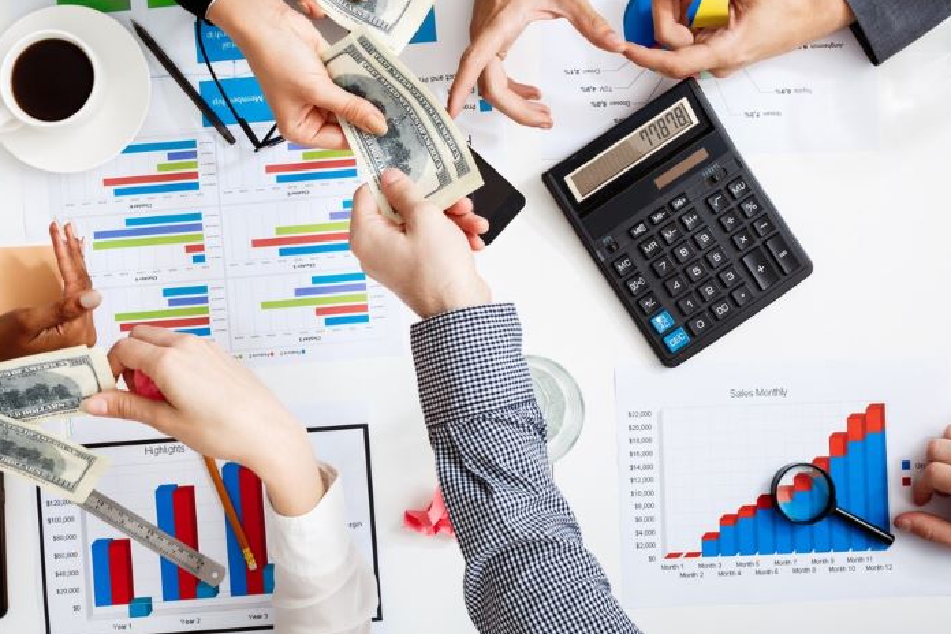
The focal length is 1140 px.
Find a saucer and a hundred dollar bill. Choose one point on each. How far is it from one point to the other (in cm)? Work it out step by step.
Saucer: at (114, 99), depth ≈ 92.0 cm
Hundred dollar bill: at (26, 384), depth ≈ 84.3 cm
Offset across the image ≈ 22.7 cm
Depth offset = 92.0 - 84.3 = 7.7 cm
Distance = √(offset across the image² + depth offset²) = √(22.7² + 7.7²) = 24.0 cm
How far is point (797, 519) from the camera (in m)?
0.939
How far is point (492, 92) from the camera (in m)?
0.911
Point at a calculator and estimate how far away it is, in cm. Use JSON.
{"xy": [677, 224], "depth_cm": 93.2}
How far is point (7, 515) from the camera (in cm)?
93.9
